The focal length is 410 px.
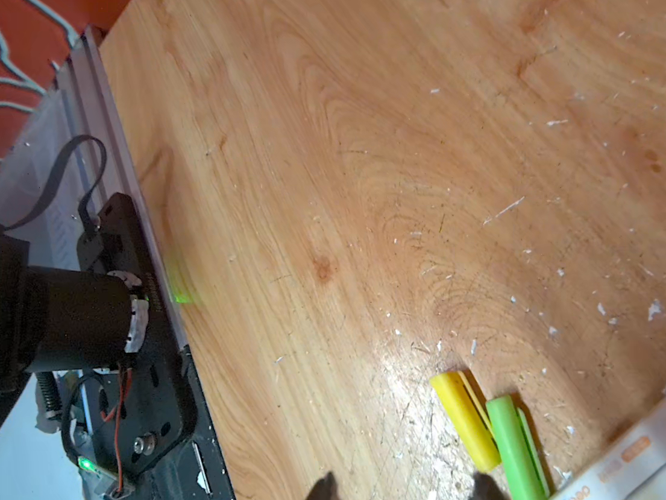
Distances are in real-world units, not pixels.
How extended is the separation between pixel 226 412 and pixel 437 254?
0.163 meters

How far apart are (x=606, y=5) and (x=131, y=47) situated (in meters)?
0.397

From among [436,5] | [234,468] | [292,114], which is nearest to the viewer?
[436,5]

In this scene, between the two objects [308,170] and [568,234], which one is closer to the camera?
[568,234]

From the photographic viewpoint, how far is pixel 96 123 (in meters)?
0.432

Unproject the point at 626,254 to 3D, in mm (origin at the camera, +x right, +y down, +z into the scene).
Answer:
(117, 2, 144)

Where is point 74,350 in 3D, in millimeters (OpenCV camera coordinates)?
(-158, 60, 285)

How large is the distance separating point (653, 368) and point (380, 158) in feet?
0.523

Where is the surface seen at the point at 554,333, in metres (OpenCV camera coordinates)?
(0.093, 0.033, 0.156)

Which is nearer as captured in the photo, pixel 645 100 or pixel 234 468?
pixel 645 100

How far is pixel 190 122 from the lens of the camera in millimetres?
341

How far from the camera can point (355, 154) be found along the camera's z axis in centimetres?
23.7

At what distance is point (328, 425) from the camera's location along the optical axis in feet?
0.710

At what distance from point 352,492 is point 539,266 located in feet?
0.455

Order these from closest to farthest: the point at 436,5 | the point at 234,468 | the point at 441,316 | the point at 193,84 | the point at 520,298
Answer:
1. the point at 520,298
2. the point at 441,316
3. the point at 436,5
4. the point at 234,468
5. the point at 193,84

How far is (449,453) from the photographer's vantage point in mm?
175

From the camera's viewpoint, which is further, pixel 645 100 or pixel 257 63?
pixel 257 63

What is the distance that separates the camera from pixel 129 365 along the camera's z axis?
0.313 metres

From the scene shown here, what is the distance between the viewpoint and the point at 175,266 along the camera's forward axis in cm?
32.1

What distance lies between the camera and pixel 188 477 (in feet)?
0.907

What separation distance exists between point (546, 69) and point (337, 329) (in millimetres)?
161

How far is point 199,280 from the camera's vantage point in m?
0.302

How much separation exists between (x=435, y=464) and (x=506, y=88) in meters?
0.170
